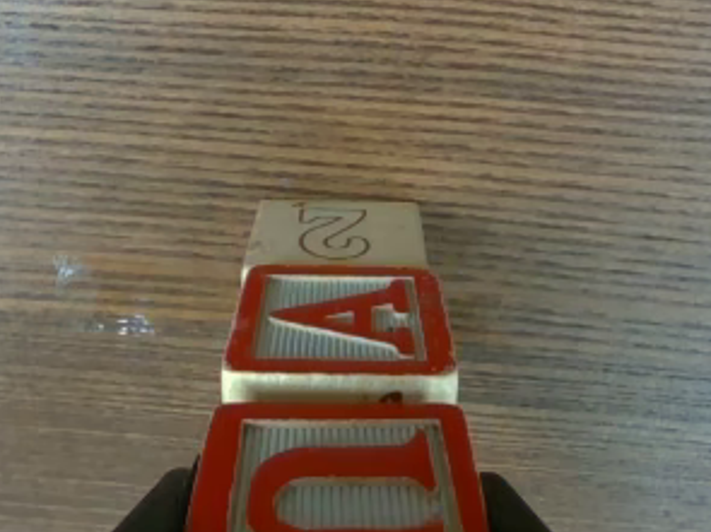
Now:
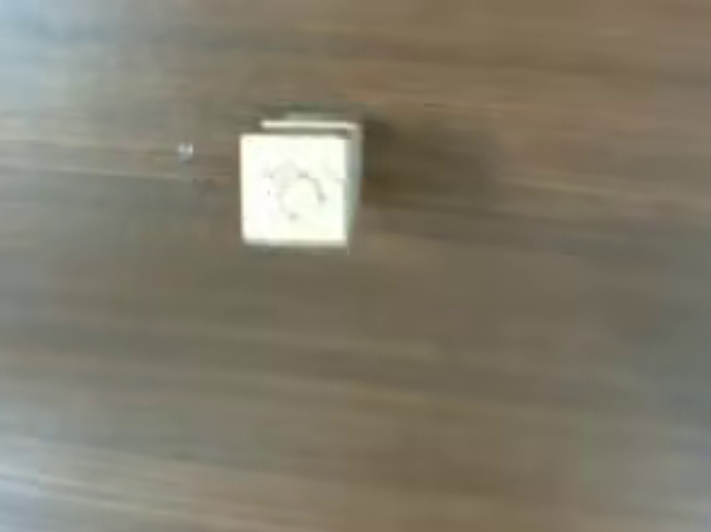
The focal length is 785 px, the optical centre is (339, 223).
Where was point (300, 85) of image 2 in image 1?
[285, 152]
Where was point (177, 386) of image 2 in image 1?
out of view
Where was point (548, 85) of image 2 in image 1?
out of view
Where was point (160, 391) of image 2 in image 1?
out of view
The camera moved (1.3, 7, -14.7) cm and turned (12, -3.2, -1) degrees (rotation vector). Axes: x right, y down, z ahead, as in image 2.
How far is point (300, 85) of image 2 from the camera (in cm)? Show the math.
In image 1: (285, 152)
Lens distortion: small
With the camera's turn undone = (285, 152) rotated by (-12, 3.2, 1) degrees = (329, 317)
Shift in y = 317 - 85 = 232 px
Pixels from centre = 317 - 223 = 94 px
Depth = (focal length * move down - pixels from centre * move ahead) / shift = (785 * 7 - 94 * (-14.7)) / 232 = (5495 - (-1381.8)) / 232 = 6876.8 / 232 = 29.6 cm
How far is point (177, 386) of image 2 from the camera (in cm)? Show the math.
In image 1: out of view, so can't triangulate
Depth ~ 32.5 cm
